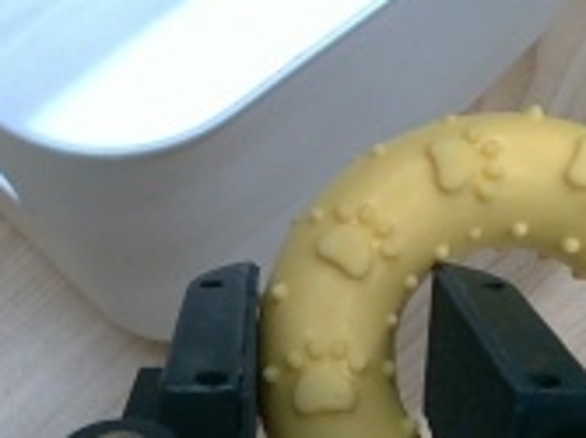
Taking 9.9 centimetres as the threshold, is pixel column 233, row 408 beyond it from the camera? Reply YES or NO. NO
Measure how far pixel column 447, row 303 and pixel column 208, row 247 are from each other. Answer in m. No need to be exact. 0.12 metres
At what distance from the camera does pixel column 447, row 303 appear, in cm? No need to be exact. 9 centimetres
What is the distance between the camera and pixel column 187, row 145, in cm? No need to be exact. 15 centimetres
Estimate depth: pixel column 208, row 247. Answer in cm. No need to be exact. 21 centimetres
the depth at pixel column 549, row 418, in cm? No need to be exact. 7 centimetres
